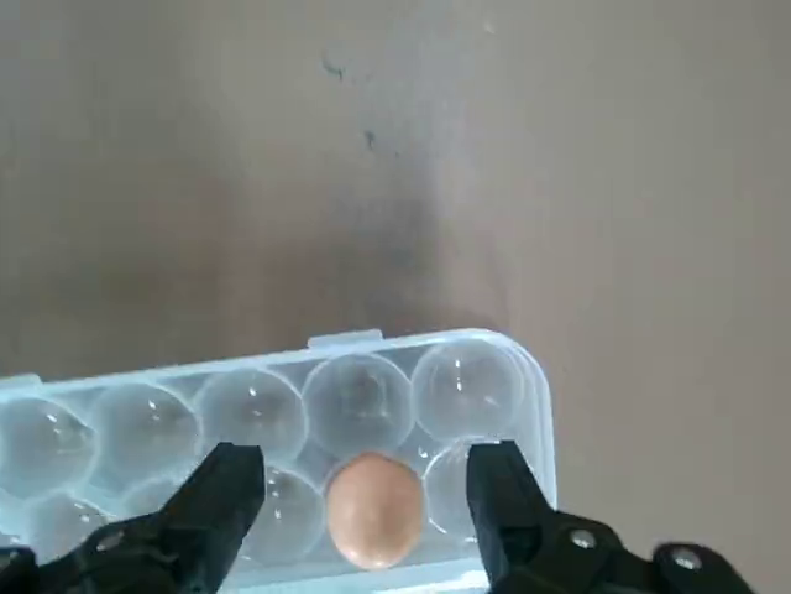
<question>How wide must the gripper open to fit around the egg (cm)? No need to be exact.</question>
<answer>Just about 4 cm.</answer>
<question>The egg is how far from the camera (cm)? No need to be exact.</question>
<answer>I'd say 20 cm.</answer>
